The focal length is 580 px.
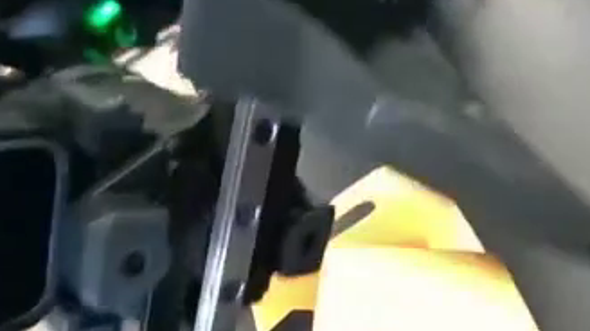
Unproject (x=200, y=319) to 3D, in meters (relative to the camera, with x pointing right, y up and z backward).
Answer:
(-0.023, -0.039, -0.145)

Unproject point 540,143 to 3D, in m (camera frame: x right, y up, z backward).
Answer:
(0.173, 0.016, -0.401)

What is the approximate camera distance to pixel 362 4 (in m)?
0.118

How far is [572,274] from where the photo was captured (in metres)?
0.330

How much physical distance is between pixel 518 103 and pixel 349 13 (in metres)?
0.357

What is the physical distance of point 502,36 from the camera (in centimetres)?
48.8

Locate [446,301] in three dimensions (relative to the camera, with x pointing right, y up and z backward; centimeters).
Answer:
(2.2, -1.9, -8.0)

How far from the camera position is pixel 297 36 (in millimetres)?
108

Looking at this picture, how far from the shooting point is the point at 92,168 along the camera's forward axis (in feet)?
0.434

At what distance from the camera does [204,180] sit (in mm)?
141

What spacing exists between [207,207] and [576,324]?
10.15 inches

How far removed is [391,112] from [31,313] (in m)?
0.091

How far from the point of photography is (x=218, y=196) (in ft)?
0.471

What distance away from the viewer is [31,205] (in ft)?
0.411

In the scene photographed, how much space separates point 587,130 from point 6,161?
368 mm

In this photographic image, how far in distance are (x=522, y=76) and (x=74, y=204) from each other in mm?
396

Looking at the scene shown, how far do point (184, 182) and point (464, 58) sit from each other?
1.350 ft

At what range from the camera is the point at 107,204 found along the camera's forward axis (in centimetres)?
12.9
